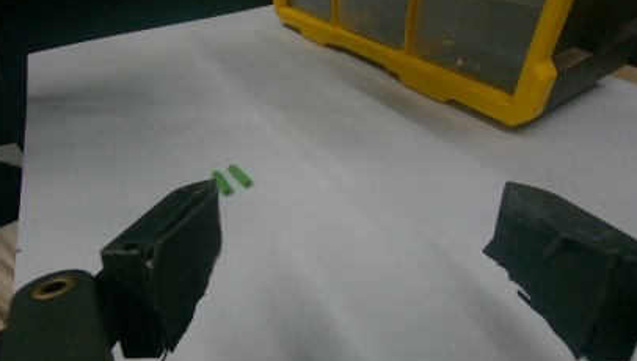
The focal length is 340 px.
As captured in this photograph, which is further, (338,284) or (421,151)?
(421,151)

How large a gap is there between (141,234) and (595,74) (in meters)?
0.349

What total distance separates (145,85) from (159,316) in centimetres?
37.6

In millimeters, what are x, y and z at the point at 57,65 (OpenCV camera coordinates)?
(-343, -152, 448)

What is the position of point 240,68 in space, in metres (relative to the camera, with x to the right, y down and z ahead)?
(-0.089, -0.129, 0.394)

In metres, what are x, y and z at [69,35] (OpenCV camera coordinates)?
(-0.370, -0.216, 0.508)

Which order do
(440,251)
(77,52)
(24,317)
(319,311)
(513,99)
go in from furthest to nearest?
(77,52), (513,99), (440,251), (319,311), (24,317)

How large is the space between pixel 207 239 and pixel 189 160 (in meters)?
0.199

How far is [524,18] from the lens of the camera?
0.753ft

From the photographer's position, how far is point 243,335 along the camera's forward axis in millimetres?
160

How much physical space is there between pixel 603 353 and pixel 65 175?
1.064ft

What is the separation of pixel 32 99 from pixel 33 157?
0.134m

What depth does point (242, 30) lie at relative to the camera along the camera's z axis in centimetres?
49.8

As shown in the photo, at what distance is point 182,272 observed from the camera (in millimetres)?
74

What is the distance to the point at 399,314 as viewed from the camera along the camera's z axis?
6.36 inches

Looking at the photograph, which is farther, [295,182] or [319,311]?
[295,182]

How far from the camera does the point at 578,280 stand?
0.209 feet

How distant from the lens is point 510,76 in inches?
10.04

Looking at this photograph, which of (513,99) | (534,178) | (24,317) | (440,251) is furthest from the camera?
(513,99)

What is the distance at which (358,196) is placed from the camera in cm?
22.3

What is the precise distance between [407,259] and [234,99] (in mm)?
236

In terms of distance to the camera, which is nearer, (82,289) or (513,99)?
(82,289)

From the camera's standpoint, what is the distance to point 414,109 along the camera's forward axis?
0.992ft
